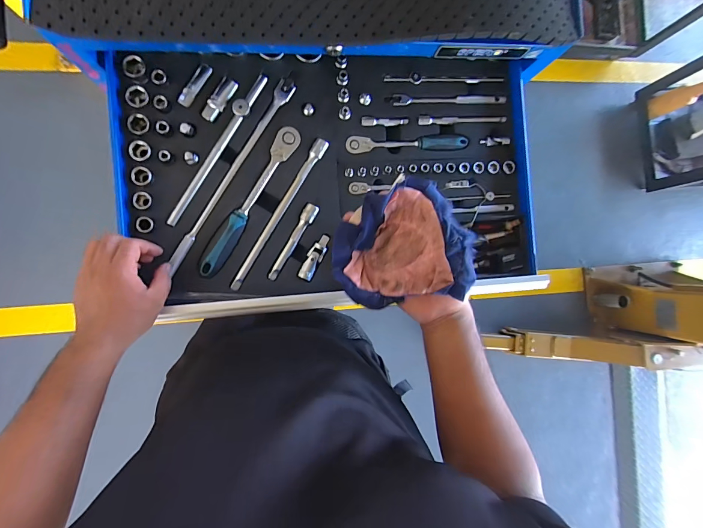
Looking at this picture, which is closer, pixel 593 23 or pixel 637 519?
pixel 593 23

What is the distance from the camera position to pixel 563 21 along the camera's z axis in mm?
459

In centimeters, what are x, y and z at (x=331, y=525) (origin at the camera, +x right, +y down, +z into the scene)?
(-1.1, 14.6, 18.9)

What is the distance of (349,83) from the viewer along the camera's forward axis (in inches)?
20.10

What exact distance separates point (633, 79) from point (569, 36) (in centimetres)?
157.0

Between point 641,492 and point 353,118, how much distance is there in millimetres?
2577

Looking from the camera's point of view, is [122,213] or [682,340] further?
[682,340]

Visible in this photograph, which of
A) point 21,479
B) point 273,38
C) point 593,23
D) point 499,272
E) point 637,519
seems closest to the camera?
point 21,479

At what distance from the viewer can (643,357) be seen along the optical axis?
146.2cm

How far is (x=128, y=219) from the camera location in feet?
1.49

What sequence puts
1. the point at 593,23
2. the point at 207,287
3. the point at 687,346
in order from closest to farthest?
1. the point at 207,287
2. the point at 687,346
3. the point at 593,23

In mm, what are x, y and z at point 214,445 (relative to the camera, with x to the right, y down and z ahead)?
(-96, 127, 237)

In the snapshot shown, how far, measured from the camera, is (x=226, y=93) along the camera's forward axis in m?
0.49

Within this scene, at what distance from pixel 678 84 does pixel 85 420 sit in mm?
2145

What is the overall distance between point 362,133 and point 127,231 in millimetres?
356

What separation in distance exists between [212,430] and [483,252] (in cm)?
45.3

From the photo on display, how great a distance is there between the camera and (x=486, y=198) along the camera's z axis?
536 millimetres

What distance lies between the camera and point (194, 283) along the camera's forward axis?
0.47m

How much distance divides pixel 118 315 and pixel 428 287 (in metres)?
0.35

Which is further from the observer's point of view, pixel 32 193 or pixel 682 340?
pixel 32 193

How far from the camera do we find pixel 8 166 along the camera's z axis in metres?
1.60

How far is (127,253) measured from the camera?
39.7 cm

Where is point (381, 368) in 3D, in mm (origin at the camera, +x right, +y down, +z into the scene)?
(47, 164, 532)
